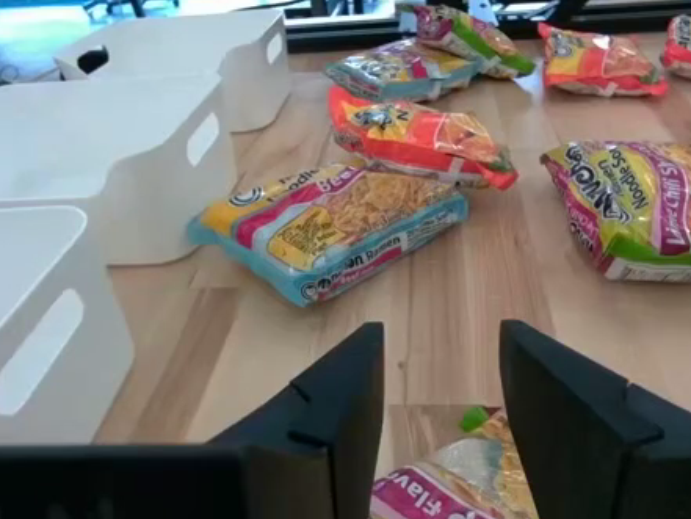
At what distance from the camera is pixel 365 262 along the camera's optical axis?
0.289 meters

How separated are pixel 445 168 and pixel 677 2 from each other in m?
0.548

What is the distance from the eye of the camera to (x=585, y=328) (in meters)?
0.254

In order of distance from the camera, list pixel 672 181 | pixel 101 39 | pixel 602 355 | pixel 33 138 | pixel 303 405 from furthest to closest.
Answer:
pixel 101 39
pixel 33 138
pixel 672 181
pixel 602 355
pixel 303 405

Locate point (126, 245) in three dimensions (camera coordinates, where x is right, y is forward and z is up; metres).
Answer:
(-0.139, 0.337, 0.009)

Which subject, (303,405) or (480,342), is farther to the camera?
(480,342)

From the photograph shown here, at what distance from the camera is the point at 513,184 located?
13.19 inches

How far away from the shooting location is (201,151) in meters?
0.349

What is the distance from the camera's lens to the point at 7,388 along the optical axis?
0.199 m

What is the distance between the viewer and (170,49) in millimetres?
523

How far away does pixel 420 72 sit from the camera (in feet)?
1.615

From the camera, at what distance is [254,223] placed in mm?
298

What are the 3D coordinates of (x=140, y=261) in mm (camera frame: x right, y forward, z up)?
(-133, 346, -1)

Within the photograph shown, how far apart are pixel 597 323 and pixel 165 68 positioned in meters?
0.473

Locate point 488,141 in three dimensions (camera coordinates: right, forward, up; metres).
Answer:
(0.098, 0.341, 0.081)

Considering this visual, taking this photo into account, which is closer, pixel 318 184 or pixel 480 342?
pixel 480 342

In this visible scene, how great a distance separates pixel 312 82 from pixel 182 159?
1.036 ft

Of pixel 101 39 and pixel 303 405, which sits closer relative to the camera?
pixel 303 405

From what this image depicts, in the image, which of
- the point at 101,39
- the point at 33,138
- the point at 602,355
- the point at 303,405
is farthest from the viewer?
the point at 101,39

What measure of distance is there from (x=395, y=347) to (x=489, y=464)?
100 millimetres

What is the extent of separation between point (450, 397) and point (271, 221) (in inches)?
5.45

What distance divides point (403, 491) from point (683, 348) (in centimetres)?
16.9

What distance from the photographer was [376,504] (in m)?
0.157
